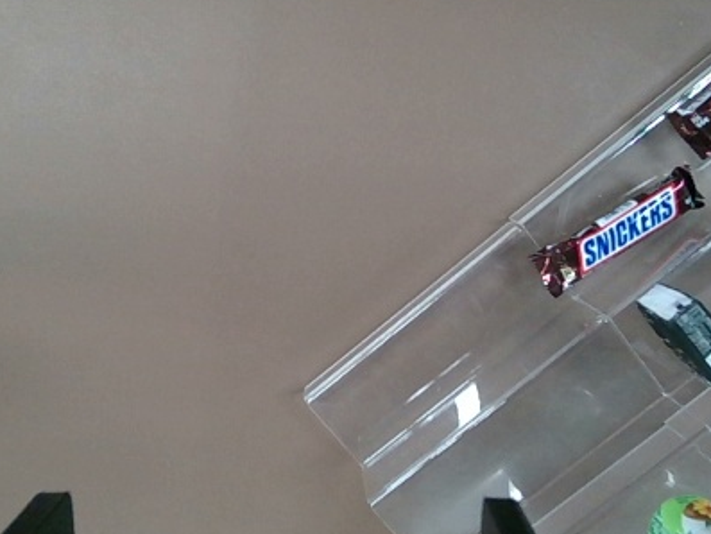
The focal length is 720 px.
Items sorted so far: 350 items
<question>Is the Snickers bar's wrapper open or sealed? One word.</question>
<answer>Sealed</answer>
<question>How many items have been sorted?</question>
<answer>So far, 350 items have been sorted.</answer>
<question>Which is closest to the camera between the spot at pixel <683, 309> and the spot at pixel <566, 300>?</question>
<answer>spot at pixel <683, 309></answer>
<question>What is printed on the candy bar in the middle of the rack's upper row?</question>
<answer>SNICKERS in blue letters on white</answer>
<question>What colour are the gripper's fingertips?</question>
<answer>The gripper's fingertips are black.</answer>
